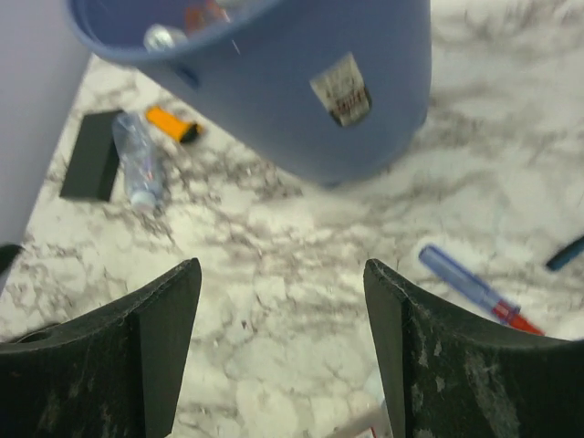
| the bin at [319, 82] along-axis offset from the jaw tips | 4.9 inches |
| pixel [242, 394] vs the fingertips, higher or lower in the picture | lower |
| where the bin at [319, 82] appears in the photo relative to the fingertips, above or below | above |
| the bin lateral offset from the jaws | right: 0.9 inches |
